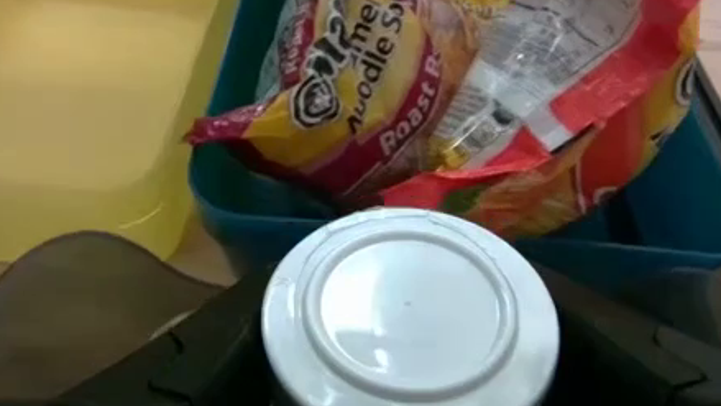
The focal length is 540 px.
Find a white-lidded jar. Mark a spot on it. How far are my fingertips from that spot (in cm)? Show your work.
Where the fingertips would meet: pixel (407, 291), depth: about 10.9 cm
White-lidded jar: pixel (411, 322), depth: about 7.6 cm
Forward = object depth - fingertip depth = 7.6 - 10.9 = -3.3 cm
Right of the fingertips: about -0.3 cm
Down from the fingertips: about -0.1 cm
Distance = sqrt(forward^2 + right^2 + down^2) = sqrt((-3.3)^2 + (-0.3)^2 + (-0.1)^2) = 3.3 cm
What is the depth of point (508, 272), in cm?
8.3
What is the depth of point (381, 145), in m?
0.190
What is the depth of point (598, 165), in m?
0.155
